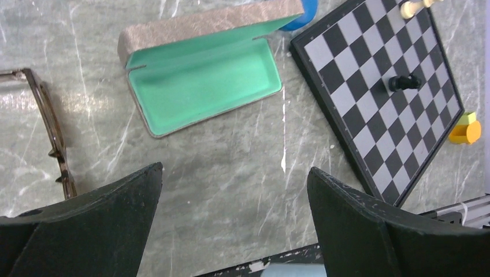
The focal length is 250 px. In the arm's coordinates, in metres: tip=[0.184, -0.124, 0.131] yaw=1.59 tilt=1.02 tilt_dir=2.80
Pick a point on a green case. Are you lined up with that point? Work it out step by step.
Green case: pixel (199, 64)
Where the gripper would land if lowered straight down: (179, 159)
Gap right in the image ≈ 0.017 m
Gap up in the image ≈ 0.101 m
Image right, in the arm's axes = (cos(yaw), sin(yaw)) = (cos(1.59), sin(1.59)) = (-0.019, 1.000)
Image up, in the arm's axes = (-sin(yaw), cos(yaw)) = (-1.000, -0.019)
Move = gap right × image right + gap up × image up = 0.017 × (-0.019, 1.000) + 0.101 × (-1.000, -0.019) = (-0.101, 0.015) m
New position = tip + move = (0.184, -0.124) + (-0.101, 0.015) = (0.083, -0.109) m
Length of the move = √((-0.101)² + 0.015²) = 0.102 m
Lined up (within 0.02 m)? 0.102 ≥ 0.02, so no
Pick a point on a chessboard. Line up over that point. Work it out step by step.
Chessboard: pixel (363, 46)
Where the gripper would land if lowered straight down: (179, 159)
Gap right in the image ≈ 0.250 m
Gap up in the image ≈ 0.160 m
Image right, in the arm's axes = (cos(yaw), sin(yaw)) = (cos(1.59), sin(1.59)) = (-0.019, 1.000)
Image up, in the arm's axes = (-sin(yaw), cos(yaw)) = (-1.000, -0.019)
Move = gap right × image right + gap up × image up = 0.250 × (-0.019, 1.000) + 0.160 × (-1.000, -0.019) = (-0.165, 0.247) m
New position = tip + move = (0.184, -0.124) + (-0.165, 0.247) = (0.019, 0.123) m
Length of the move = √((-0.165)² + 0.247²) = 0.297 m
Already lined up (within 0.02 m)? 0.297 ≥ 0.02, so no
